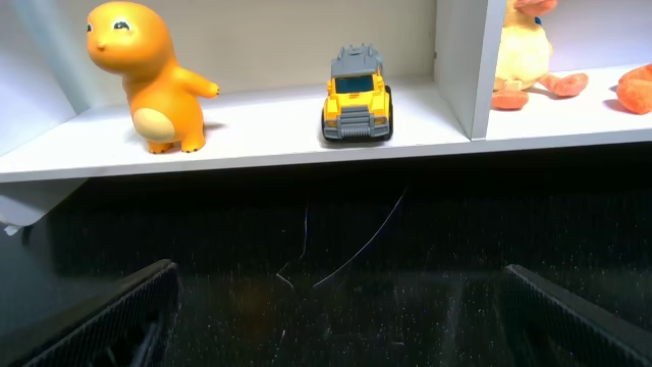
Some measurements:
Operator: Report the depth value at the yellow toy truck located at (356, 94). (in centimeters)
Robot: 28.4 centimeters.
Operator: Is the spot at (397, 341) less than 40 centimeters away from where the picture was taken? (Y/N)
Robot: Y.
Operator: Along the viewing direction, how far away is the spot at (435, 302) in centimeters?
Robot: 26.3 centimeters.
